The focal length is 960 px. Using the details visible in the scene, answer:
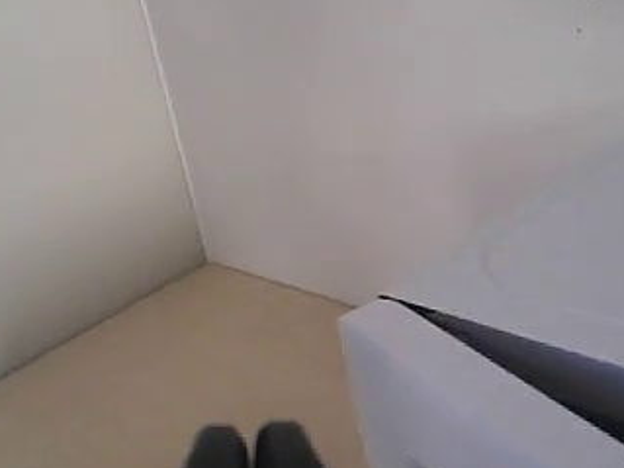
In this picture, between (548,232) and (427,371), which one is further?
(548,232)

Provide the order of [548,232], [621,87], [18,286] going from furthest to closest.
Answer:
[18,286] → [621,87] → [548,232]

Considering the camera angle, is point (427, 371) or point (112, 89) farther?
point (112, 89)

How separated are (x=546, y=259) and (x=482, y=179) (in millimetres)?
310

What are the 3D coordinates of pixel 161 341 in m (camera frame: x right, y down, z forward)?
(-0.156, 0.111, 0.987)

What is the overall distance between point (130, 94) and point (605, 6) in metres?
0.544

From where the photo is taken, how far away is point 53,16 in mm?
951

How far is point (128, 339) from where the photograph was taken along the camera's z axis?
100.5 centimetres

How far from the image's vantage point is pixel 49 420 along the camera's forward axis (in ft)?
2.910

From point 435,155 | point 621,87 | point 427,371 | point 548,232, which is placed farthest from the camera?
point 435,155

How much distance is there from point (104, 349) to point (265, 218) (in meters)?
0.218

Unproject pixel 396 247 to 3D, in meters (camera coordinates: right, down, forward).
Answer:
(0.077, 0.013, 0.897)

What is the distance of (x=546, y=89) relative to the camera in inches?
27.76

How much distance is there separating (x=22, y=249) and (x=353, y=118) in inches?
14.56

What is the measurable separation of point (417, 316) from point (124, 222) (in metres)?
0.651

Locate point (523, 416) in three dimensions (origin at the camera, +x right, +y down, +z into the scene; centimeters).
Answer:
(8.0, 6.9, 37.4)

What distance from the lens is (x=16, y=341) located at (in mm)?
984

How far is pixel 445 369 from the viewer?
1.361 feet

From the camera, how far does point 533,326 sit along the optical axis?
42.4 cm

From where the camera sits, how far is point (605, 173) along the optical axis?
568 mm

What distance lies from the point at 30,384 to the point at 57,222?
0.170 m

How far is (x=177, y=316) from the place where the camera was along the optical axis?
40.60 inches
